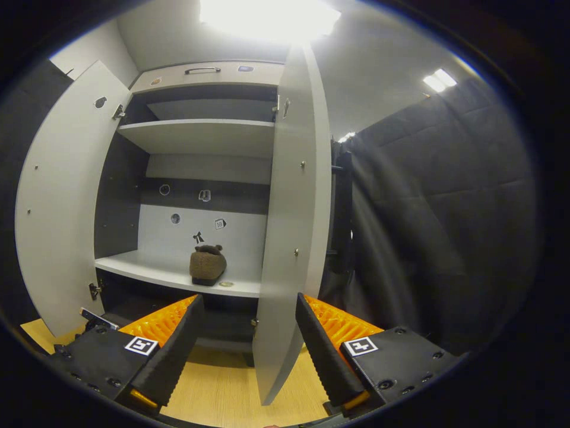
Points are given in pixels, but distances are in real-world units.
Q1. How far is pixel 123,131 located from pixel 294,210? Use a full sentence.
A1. Measured point to point, pixel 123,131 and pixel 294,210 are 55.3 cm apart.

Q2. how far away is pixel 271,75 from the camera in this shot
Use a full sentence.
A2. The z-distance from the camera to pixel 271,75 is 42.9 cm.

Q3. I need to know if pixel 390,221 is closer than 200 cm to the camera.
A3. Yep

